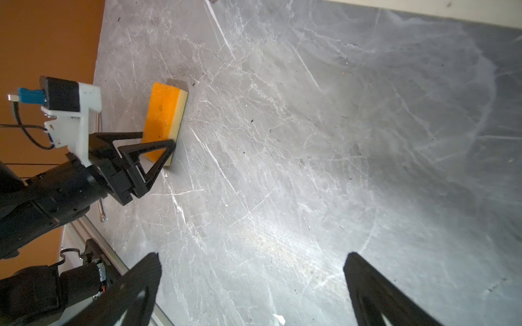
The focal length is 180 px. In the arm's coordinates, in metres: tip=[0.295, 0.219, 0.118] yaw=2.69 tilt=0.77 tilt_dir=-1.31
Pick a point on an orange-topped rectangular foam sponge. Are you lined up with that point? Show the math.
Orange-topped rectangular foam sponge: at (167, 102)
Going straight down, the gripper lands at: (308, 219)
Gap right in the picture ≈ -0.206 m
Gap up in the picture ≈ 0.148 m
Picture right, in the arm's axes = (cos(yaw), sin(yaw)) = (cos(2.69), sin(2.69)) = (-0.900, 0.436)
Picture up, in the arm's axes = (-sin(yaw), cos(yaw)) = (-0.436, -0.900)
Move = gap right × picture right + gap up × picture up = -0.206 × (-0.900, 0.436) + 0.148 × (-0.436, -0.900) = (0.121, -0.223) m
Goal = tip + move = (0.295, 0.219) + (0.121, -0.223) = (0.416, -0.004) m
Distance to move = √(0.121² + (-0.223)²) = 0.254 m
Lined up (within 0.02 m)? 0.254 ≥ 0.02, so no
